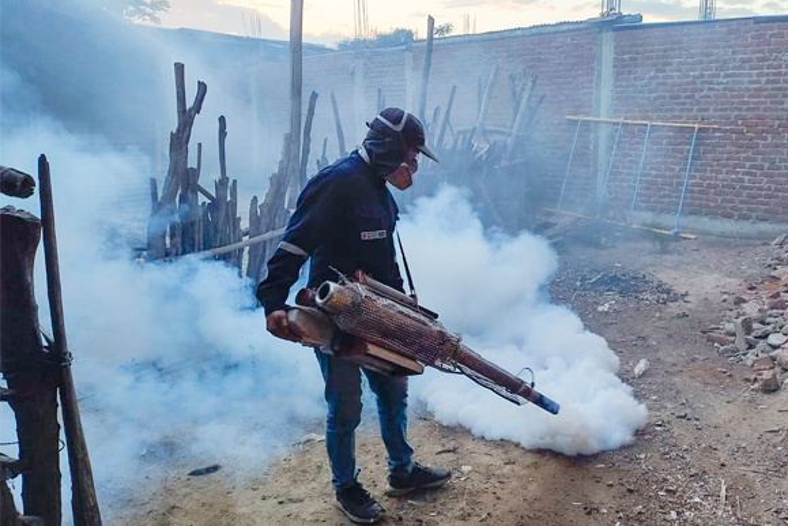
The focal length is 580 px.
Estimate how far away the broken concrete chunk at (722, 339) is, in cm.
577.1
